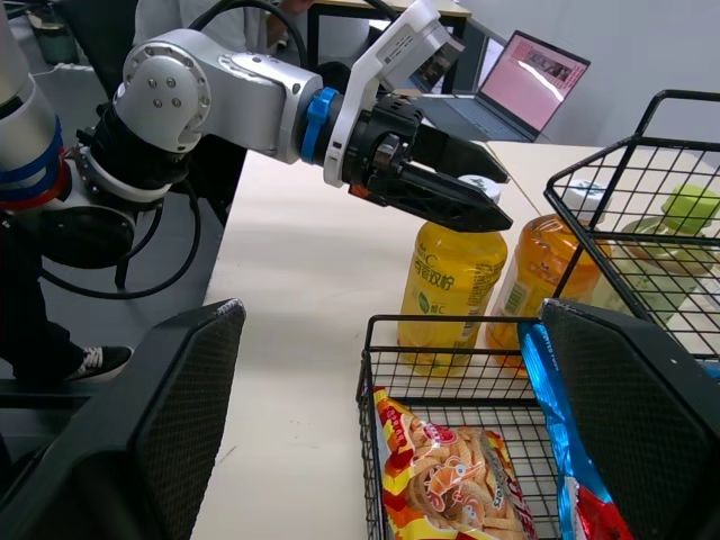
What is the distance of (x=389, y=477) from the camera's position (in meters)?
0.235

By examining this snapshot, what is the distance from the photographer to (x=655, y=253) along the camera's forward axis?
0.981 feet

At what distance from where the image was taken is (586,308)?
91 mm

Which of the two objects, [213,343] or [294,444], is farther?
[294,444]

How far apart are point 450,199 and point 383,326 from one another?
168 millimetres

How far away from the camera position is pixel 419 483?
23.1cm

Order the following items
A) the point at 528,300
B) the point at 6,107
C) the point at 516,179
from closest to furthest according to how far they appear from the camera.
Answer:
the point at 6,107, the point at 528,300, the point at 516,179

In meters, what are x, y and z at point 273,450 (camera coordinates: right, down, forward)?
(-0.062, 0.124, 0.307)

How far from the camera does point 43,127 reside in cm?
26.0

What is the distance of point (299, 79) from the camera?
27.3 cm

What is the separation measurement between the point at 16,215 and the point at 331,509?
0.948 feet

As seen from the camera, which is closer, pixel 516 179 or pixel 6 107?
pixel 6 107

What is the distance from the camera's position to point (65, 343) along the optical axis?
0.949 meters

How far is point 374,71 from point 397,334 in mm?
206

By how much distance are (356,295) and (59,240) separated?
248mm

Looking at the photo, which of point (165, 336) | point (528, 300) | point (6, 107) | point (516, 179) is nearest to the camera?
point (165, 336)

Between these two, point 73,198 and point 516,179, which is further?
point 516,179

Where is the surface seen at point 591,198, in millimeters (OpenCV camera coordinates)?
(155, -51, 295)

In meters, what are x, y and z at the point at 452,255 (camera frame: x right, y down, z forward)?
(0.060, -0.012, 0.292)

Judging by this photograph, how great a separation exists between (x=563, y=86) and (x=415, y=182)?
0.982 m

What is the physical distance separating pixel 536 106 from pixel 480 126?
0.468 ft

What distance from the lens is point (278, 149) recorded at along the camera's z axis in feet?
0.962

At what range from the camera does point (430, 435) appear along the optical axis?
0.253 meters
